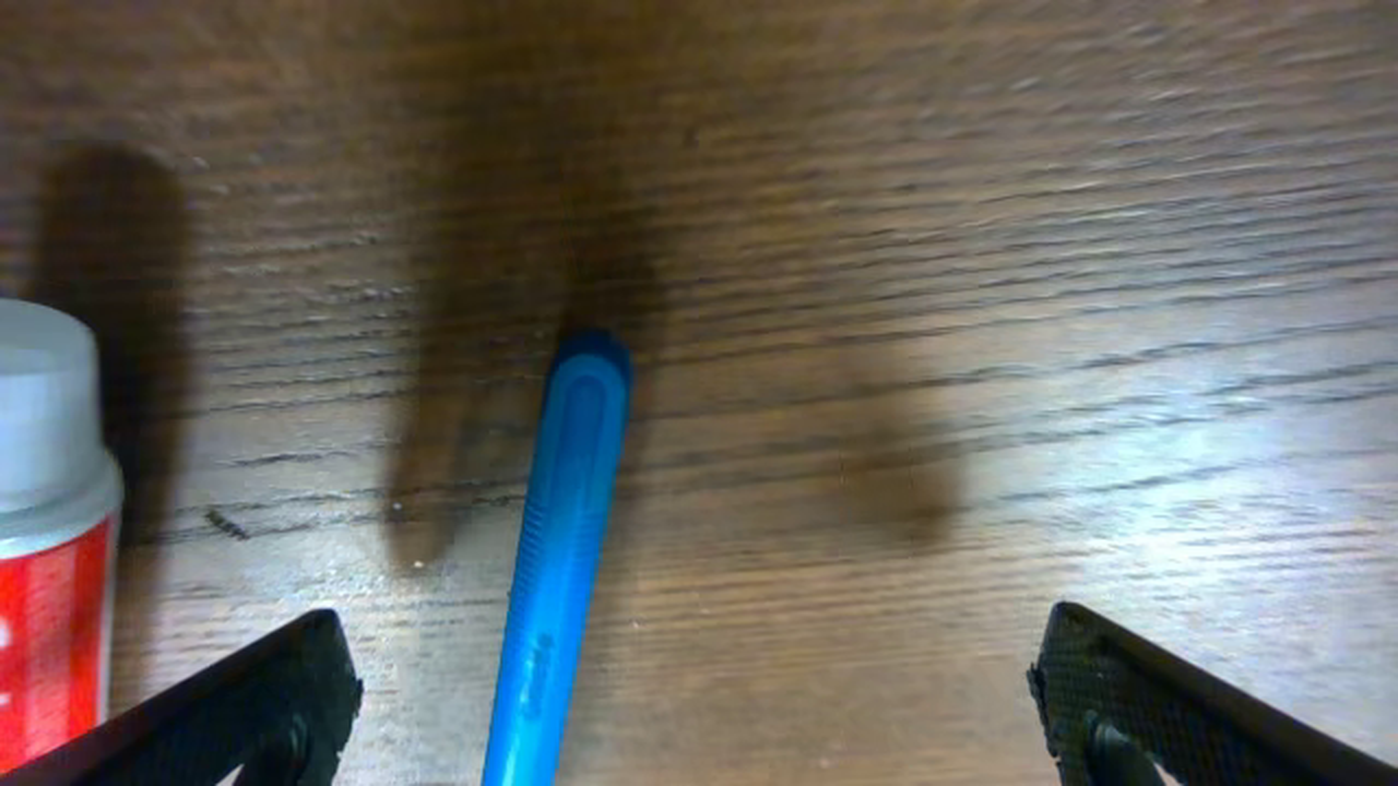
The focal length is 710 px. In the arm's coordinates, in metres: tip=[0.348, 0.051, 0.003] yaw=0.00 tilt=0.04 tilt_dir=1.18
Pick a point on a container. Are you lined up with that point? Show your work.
Container: pixel (60, 477)
Where the gripper would land: (693, 578)
Gap right in the picture ≈ -0.073 m
Gap up in the picture ≈ 0.027 m
Picture right, in the arm's axes = (cos(yaw), sin(yaw)) = (cos(0.00), sin(0.00)) = (1.000, 0.000)
Picture up, in the arm's axes = (-sin(yaw), cos(yaw)) = (0.000, 1.000)
Move = gap right × picture right + gap up × picture up = -0.073 × (1.000, 0.000) + 0.027 × (0.000, 1.000) = (-0.073, 0.027) m
Goal = tip + move = (0.348, 0.051) + (-0.073, 0.027) = (0.275, 0.078) m
Length of the move = √((-0.073)² + 0.027²) = 0.078 m
Lined up (within 0.02 m)? 0.078 ≥ 0.02, so no
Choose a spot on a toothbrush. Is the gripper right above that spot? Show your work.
Toothbrush: pixel (590, 378)
Where the gripper would land: (693, 578)
Gap right in the picture ≈ -0.012 m
Gap up in the picture ≈ 0.037 m
Picture right, in the arm's axes = (cos(yaw), sin(yaw)) = (cos(0.00), sin(0.00)) = (1.000, 0.000)
Picture up, in the arm's axes = (-sin(yaw), cos(yaw)) = (0.000, 1.000)
Move = gap right × picture right + gap up × picture up = -0.012 × (1.000, 0.000) + 0.037 × (0.000, 1.000) = (-0.012, 0.037) m
Goal = tip + move = (0.348, 0.051) + (-0.012, 0.037) = (0.336, 0.088) m
Length of the move = √((-0.012)² + 0.037²) = 0.039 m
Lined up (within 0.02 m)? 0.039 ≥ 0.02, so no
